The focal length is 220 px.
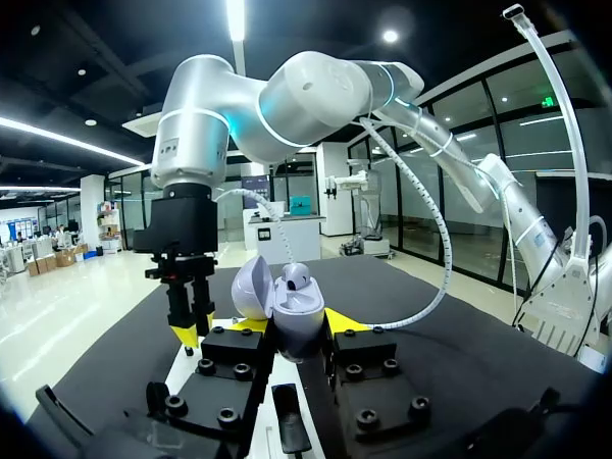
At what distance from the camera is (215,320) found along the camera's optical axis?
0.319 meters

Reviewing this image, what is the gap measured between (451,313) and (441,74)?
311.4 centimetres

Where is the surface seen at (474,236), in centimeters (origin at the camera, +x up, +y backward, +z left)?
(-7.4, -188.5, -191.3)

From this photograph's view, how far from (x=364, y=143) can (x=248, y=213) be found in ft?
8.678

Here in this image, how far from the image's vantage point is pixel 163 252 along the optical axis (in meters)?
0.188

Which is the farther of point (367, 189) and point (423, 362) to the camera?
point (367, 189)

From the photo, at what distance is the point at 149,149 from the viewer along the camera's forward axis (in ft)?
11.957

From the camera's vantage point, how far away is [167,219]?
0.632 ft

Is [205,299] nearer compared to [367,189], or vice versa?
[205,299]

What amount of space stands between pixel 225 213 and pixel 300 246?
271.4cm

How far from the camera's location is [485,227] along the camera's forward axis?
1.740m

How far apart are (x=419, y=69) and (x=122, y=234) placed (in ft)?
23.281

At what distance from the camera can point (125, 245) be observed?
13.883ft

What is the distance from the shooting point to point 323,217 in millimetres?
2560

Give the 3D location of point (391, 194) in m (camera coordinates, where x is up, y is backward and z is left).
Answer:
(0.596, -3.408, -1.440)

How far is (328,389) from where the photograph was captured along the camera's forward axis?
18.0 cm

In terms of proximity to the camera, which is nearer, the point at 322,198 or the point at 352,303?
the point at 352,303
